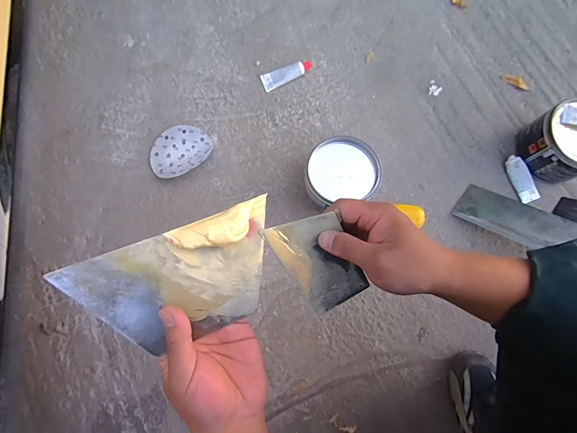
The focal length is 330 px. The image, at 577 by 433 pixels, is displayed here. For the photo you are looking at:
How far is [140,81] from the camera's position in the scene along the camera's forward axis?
81.9cm

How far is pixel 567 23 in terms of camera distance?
849mm

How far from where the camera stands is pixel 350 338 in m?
0.678

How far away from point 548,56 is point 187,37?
91.6 cm

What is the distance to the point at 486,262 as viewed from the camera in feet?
1.007

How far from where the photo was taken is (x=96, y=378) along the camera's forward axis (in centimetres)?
66.4

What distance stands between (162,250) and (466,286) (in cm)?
27.1

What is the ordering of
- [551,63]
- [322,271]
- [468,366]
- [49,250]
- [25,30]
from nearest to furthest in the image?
[322,271] < [25,30] < [468,366] < [49,250] < [551,63]

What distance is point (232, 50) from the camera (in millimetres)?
837

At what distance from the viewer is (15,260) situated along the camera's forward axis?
1.408 feet

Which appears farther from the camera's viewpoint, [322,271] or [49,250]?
[49,250]

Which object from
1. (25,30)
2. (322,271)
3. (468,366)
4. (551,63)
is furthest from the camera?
(551,63)

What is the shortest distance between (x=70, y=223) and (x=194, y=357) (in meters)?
0.621

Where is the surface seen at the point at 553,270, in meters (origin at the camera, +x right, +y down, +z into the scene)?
(0.235, 0.048, 0.293)

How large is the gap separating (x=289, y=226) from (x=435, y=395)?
56.2 centimetres

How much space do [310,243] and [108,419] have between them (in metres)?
0.611

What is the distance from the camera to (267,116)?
79.2cm

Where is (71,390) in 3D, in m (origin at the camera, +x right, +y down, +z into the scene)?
(-0.434, 0.348, 0.660)

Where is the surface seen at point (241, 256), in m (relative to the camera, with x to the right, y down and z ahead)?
(-0.044, 0.037, 0.308)

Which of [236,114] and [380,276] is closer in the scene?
[380,276]

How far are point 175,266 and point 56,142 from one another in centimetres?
70.6

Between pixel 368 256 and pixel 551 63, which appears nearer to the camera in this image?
pixel 368 256

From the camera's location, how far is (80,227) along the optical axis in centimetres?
73.6
